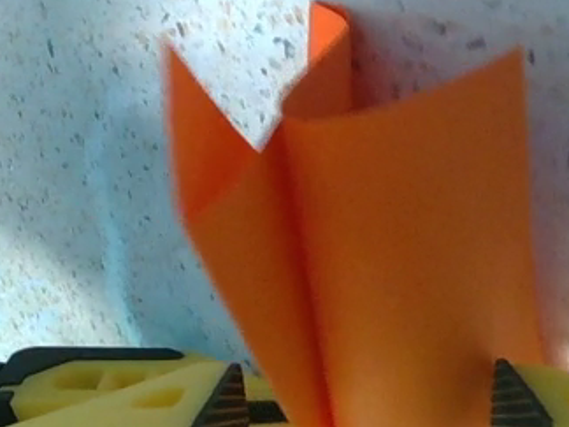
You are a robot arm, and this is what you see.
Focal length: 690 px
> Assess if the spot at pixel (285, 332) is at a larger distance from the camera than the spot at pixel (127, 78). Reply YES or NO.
NO
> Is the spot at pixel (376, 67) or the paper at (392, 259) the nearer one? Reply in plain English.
Of the spot at pixel (376, 67) and the paper at (392, 259), the shallower in depth is the paper at (392, 259).
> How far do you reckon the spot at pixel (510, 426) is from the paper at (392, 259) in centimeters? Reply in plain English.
The straight-line distance between the spot at pixel (510, 426) and the paper at (392, 259) is 2.6 centimetres.
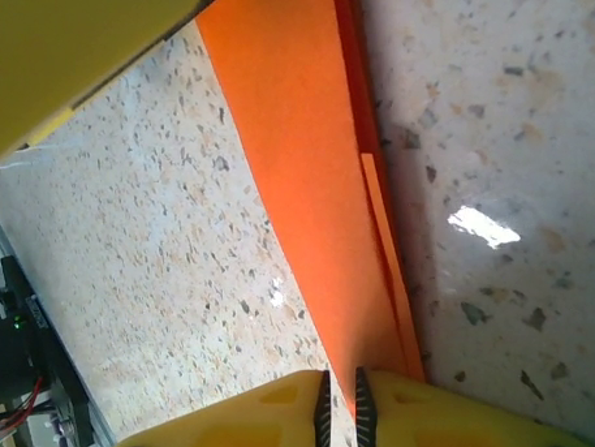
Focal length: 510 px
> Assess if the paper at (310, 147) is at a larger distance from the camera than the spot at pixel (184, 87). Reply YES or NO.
NO
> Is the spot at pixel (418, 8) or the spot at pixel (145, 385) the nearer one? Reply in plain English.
Of the spot at pixel (418, 8) and the spot at pixel (145, 385), the shallower in depth is the spot at pixel (418, 8).
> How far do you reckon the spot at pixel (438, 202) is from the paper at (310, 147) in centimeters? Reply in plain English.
The straight-line distance between the spot at pixel (438, 202) and the paper at (310, 147) is 2.7 centimetres.
